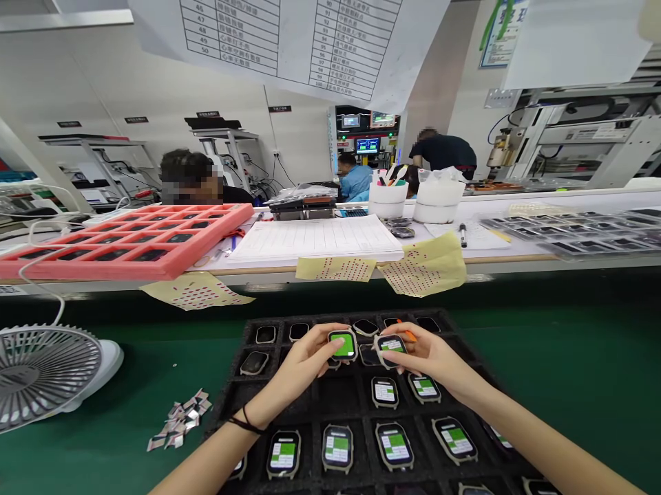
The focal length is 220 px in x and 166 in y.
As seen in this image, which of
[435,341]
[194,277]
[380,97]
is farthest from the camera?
[194,277]

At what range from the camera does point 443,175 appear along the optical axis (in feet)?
1.45

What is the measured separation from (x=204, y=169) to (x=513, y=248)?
1136 mm

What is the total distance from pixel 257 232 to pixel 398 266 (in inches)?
12.21

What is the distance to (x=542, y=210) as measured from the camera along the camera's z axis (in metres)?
0.54

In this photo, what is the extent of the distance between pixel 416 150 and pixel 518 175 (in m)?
0.97

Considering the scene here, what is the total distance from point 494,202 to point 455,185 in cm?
30.0

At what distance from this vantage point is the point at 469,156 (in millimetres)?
1821

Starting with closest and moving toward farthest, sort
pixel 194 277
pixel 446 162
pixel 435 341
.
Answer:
pixel 435 341 < pixel 194 277 < pixel 446 162

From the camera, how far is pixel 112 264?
311mm

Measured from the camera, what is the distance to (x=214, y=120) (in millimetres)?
1815

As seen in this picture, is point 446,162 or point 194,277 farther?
point 446,162

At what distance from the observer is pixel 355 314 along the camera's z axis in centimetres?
48.0

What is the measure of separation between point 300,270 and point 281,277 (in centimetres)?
4.5

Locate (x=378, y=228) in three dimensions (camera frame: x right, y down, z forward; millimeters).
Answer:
(101, -53, 467)

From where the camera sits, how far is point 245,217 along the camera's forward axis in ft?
1.86

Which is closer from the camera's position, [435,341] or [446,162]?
[435,341]

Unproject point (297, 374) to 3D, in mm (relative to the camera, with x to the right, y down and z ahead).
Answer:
(-38, 190, 243)

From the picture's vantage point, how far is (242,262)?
14.14 inches

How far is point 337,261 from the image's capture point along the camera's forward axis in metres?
0.34

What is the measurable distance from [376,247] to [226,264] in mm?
258

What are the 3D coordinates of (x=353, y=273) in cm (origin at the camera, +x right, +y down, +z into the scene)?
(3.8, 5.8, 36.2)

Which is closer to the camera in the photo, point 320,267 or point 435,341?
point 435,341
